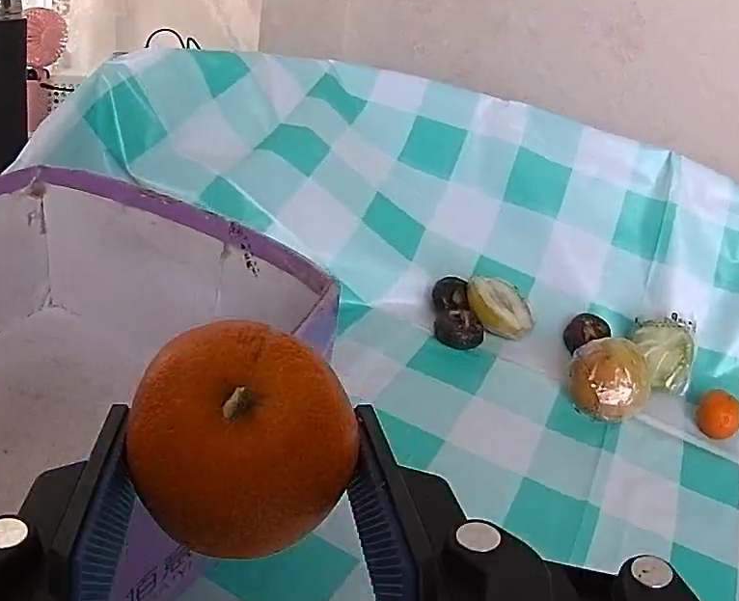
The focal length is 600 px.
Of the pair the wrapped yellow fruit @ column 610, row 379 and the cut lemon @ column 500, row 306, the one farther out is the cut lemon.
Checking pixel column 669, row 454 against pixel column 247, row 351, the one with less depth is pixel column 247, row 351.
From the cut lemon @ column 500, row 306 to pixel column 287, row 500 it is 41cm.
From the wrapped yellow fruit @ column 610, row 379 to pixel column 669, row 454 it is 8cm.
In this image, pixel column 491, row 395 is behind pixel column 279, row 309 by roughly 11cm.
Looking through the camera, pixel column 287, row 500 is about 9cm away.
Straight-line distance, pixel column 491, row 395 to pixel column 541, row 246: 17cm.
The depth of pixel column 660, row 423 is 43cm.
